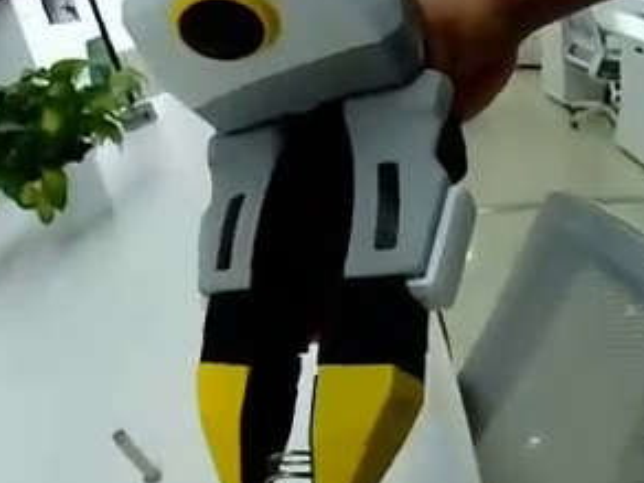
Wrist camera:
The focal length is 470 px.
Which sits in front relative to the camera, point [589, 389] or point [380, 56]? Point [380, 56].
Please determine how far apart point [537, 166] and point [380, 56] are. 101.4 in.
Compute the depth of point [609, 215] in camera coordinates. 9.1 in.
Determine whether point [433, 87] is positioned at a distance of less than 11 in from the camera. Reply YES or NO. YES.
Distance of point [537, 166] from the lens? 93.9 in.
